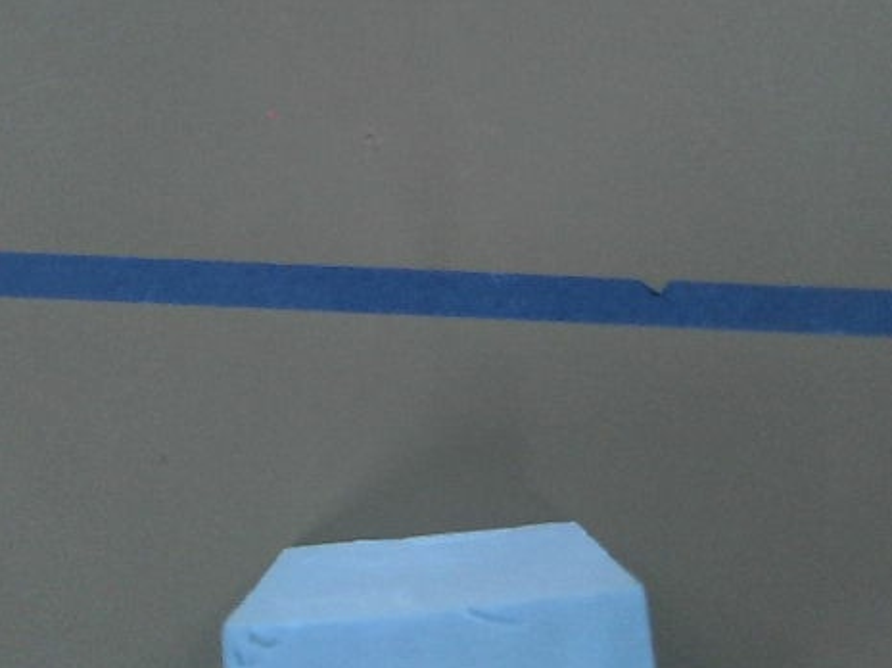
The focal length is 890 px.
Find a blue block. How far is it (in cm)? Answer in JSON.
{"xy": [505, 628], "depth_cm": 12.9}
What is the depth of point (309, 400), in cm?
19.3
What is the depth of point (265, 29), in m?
0.20
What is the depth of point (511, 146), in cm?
19.6
